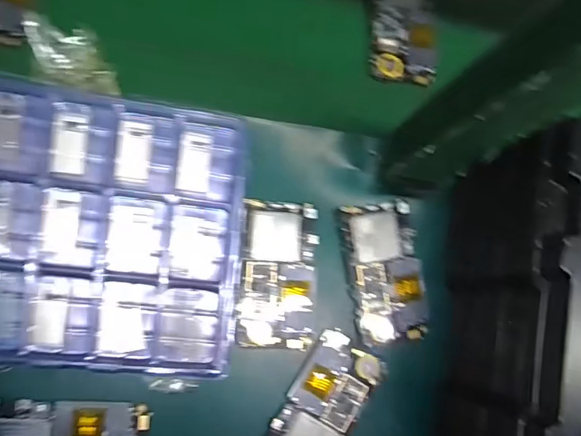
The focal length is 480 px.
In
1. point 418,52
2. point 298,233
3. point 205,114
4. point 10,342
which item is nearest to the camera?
point 10,342

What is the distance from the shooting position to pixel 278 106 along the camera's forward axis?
54.3 centimetres

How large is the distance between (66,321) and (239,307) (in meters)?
0.135

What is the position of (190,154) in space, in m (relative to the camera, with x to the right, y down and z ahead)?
(-0.080, -0.048, 0.381)

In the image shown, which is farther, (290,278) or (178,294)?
(290,278)

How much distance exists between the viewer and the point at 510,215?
39.6 centimetres

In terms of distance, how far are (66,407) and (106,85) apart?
0.832 ft

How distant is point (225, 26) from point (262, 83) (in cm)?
6.6

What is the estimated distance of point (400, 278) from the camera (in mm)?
436

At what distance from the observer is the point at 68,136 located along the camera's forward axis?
360 mm

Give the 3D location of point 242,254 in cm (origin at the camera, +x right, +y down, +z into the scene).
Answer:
(-4.1, 3.1, 40.3)

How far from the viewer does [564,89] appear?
268mm

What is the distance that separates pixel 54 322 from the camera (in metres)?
0.335

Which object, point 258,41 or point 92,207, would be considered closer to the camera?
point 92,207

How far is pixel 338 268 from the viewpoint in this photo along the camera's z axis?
16.76 inches

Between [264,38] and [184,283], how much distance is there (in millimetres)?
285

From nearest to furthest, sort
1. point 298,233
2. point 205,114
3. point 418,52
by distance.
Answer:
point 205,114
point 298,233
point 418,52

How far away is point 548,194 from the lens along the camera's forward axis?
36.4cm

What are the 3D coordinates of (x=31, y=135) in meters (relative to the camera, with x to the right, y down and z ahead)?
(-0.191, -0.060, 0.352)

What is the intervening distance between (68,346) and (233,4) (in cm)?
36.2

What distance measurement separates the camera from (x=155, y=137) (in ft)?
1.234

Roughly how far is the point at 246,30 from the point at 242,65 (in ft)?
0.108

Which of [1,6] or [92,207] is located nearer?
[92,207]
